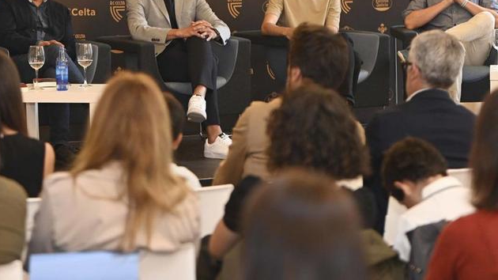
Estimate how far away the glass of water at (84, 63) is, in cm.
985.7
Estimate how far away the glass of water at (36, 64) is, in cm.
974.7
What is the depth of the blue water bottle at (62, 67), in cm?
971.3
